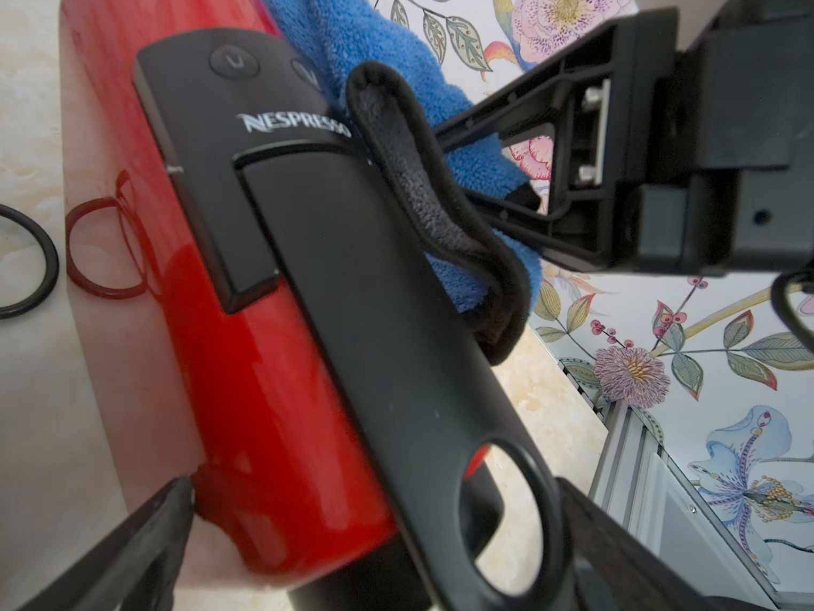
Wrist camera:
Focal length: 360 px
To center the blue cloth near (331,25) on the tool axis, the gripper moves 1.3 centimetres to the left and 10.9 centimetres up.
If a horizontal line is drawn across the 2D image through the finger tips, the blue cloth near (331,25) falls above it.
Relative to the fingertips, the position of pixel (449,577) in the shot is lower.
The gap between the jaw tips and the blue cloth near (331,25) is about 13.8 centimetres.
